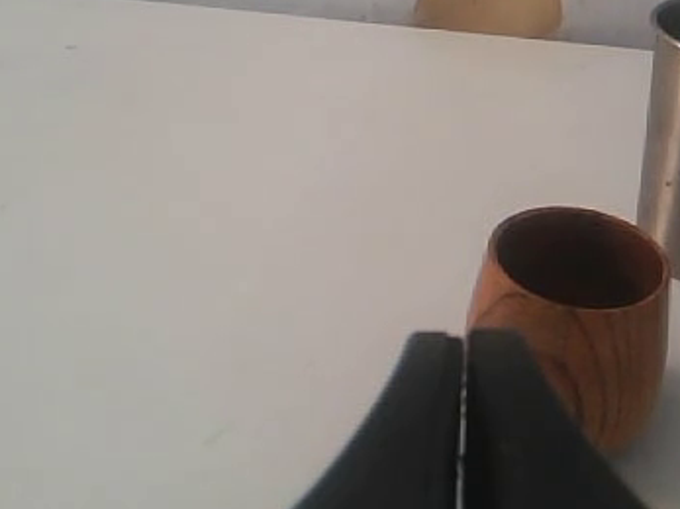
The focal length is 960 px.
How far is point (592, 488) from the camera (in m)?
0.080
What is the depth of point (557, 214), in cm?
37.6
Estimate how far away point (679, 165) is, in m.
0.442
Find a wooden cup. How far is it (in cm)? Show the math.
Location: (575, 322)
Endpoints: (498, 225), (661, 378)
Size in pixels = sqrt((661 - 498)^2 + (378 - 225)^2) = 224 px
Physical size: about 8.0 cm
Distance from the camera = focal length * physical size / size in pixels = 960 * 8.0 / 224 = 34.3 cm
